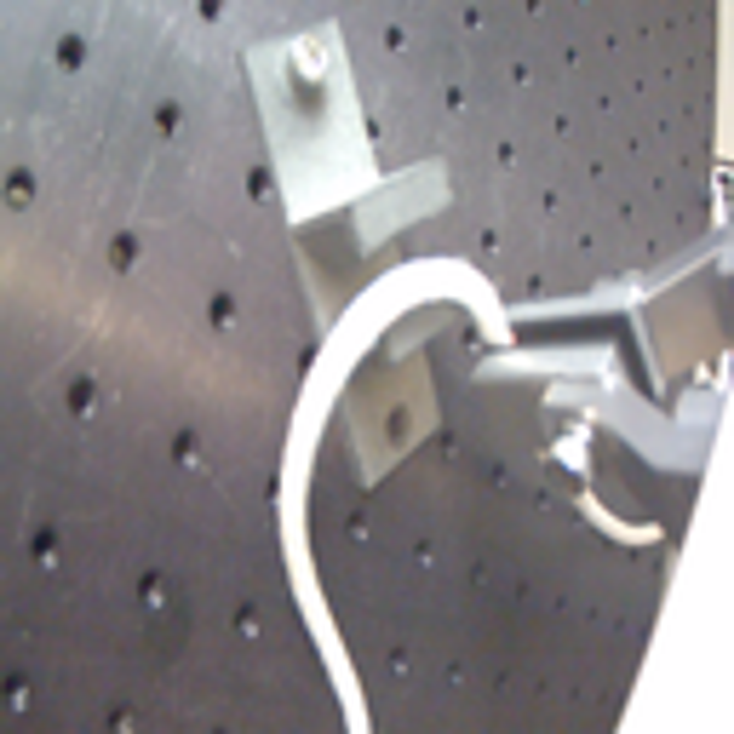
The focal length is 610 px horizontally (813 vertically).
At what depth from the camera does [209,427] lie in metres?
0.128

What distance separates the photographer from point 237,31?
130 millimetres

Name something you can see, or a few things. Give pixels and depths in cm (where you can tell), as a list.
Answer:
- cable (329,369)
- clip (335,157): 14.3 cm

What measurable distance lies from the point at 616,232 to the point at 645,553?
0.348 feet

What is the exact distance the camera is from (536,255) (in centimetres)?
19.3

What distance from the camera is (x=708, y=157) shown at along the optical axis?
28.8cm

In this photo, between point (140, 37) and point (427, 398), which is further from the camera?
point (427, 398)

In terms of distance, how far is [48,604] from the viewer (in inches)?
4.20

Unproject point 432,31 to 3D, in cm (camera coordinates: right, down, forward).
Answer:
(1.8, -7.5, 16.6)

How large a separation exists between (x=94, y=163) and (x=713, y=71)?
333 millimetres

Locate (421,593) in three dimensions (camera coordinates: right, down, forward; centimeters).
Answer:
(1.4, 4.7, 16.5)

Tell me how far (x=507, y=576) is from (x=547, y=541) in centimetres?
2.2

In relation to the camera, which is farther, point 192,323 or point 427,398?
point 427,398

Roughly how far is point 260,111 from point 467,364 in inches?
3.18

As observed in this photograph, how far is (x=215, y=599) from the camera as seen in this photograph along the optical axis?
0.129m

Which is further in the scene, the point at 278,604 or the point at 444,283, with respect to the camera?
the point at 278,604

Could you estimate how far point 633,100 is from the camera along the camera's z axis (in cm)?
23.7

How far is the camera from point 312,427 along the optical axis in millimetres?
110
